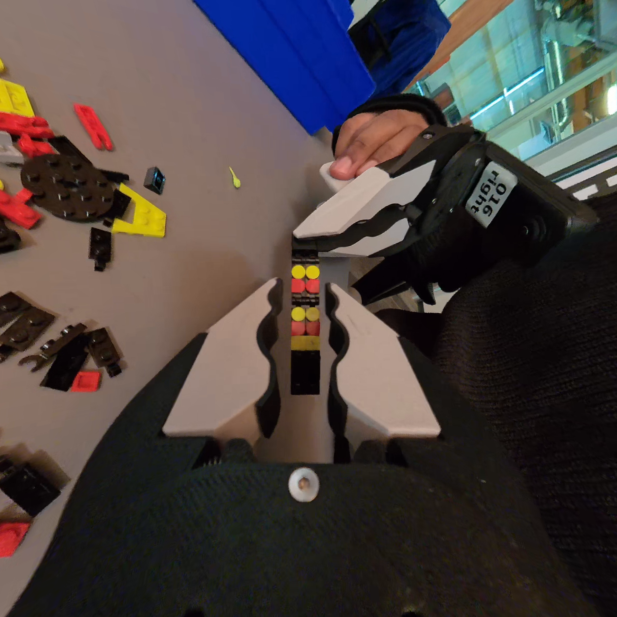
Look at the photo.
Q: what is distance of pixel (x=244, y=284) to the camera
Give it in centimetres. Answer in JSON.
A: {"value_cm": 19.1}
Q: Pixel (x=182, y=378) — depth (centimetres)? Answer in JSON.
A: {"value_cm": 7.7}
Q: Please report the distance between the lens and pixel (x=191, y=147). Give it in centimetres. Answer in JSON.
A: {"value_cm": 19.5}
Q: Which is nearer to the camera, would you say: pixel (x=520, y=397) or pixel (x=124, y=201)? Answer in JSON.
A: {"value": "pixel (x=124, y=201)"}
Q: What is the true 3D distance from pixel (x=615, y=548) to pixel (x=244, y=284) (centimetres)? Answer in JSON.
A: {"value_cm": 25.0}
Q: What distance is pixel (x=192, y=46) from the camera at (centimetres)? Answer in JSON.
A: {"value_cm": 23.7}
